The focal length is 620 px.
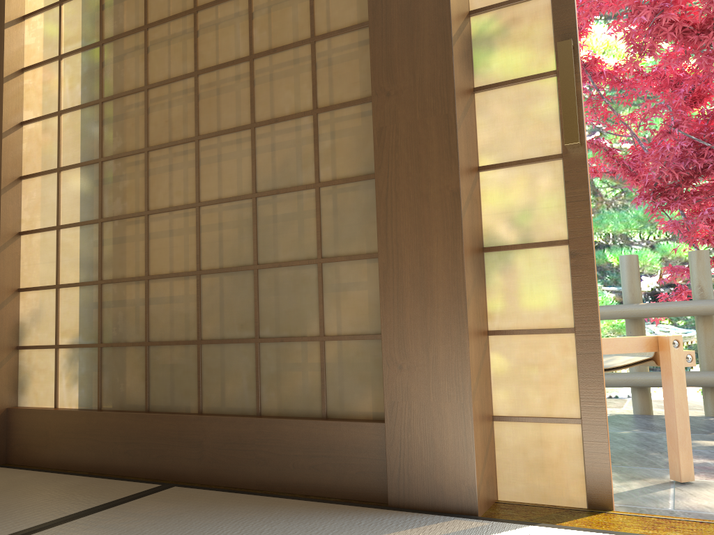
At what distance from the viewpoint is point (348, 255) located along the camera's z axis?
196cm

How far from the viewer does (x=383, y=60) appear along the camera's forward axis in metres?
1.84

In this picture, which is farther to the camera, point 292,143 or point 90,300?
point 90,300

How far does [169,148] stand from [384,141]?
954 millimetres

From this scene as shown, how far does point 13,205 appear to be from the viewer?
2.71m

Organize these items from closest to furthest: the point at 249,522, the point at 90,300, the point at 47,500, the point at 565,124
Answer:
the point at 249,522
the point at 565,124
the point at 47,500
the point at 90,300

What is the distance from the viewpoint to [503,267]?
1.84m

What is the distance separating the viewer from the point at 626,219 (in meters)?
7.34

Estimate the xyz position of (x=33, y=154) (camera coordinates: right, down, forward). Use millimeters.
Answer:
(-1428, -500, 2727)

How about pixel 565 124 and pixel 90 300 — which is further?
pixel 90 300

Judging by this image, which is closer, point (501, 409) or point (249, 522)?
point (249, 522)

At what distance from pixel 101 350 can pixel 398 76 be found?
1.57 metres

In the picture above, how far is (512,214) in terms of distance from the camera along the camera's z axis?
1.84 m

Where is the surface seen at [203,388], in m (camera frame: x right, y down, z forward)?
(-0.54, 0.43, 2.19)

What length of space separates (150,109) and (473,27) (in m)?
1.27

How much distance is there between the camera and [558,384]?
1.74 m

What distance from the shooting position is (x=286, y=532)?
1.53m

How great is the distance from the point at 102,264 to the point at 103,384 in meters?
0.47

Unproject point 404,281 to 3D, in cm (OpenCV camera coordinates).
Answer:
(13, 4, 176)

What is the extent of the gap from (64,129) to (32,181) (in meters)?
0.29

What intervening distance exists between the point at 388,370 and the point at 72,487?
3.90 feet

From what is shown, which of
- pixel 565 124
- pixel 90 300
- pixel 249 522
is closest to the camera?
pixel 249 522

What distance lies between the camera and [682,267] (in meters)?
4.94
